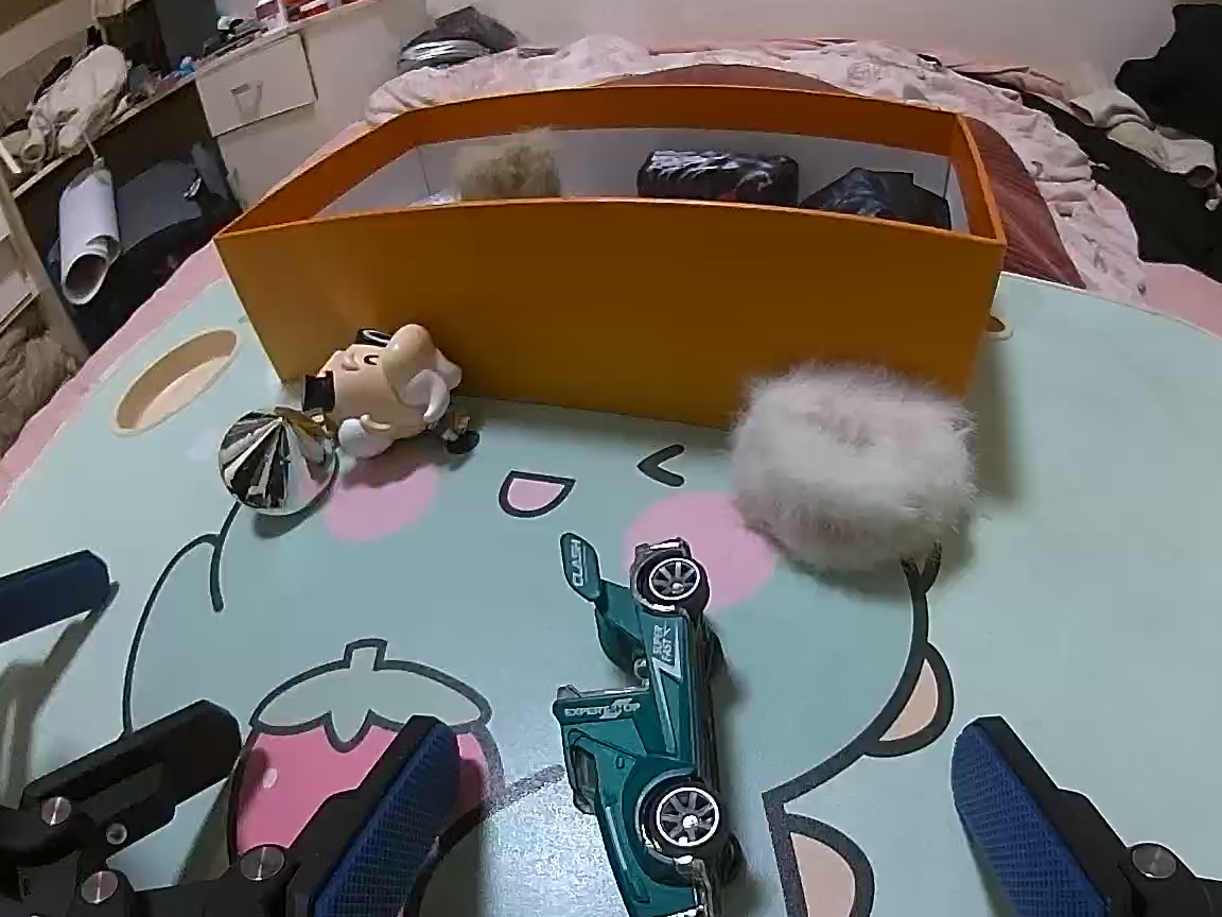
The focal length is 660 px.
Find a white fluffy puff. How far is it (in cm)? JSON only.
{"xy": [853, 477], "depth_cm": 12.8}
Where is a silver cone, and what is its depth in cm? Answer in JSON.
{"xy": [269, 461], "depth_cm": 14.7}
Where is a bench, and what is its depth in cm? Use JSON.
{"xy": [1129, 577], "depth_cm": 13.8}
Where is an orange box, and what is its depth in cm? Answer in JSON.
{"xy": [620, 301], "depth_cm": 14.8}
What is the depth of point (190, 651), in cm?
13.1
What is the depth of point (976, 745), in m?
0.099
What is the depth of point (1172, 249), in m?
0.593
